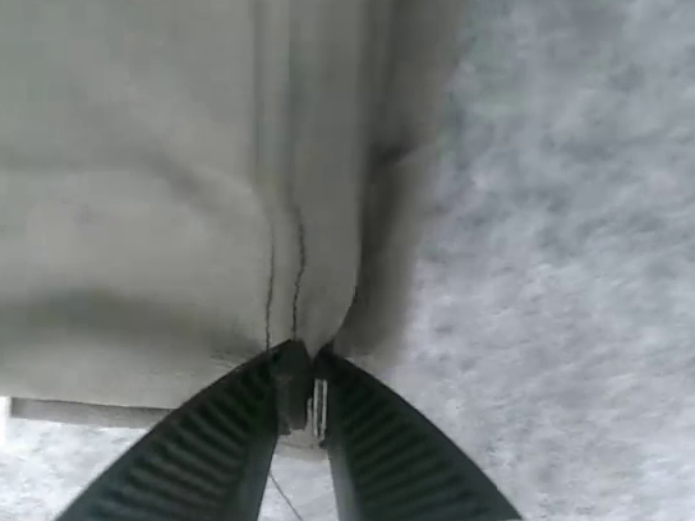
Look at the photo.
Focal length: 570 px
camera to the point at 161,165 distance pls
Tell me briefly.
4.5 inches from the camera.
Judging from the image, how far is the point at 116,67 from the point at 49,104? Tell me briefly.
0.6 inches or so.
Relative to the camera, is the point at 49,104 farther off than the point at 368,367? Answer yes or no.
No.
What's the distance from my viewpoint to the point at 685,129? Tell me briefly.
The point at 685,129 sits about 4.1 inches away.
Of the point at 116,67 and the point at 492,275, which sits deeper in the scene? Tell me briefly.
The point at 492,275 is the more distant one.
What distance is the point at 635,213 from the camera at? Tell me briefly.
It's 4.5 inches away.
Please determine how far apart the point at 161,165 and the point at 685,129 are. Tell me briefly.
roughly 3.8 inches
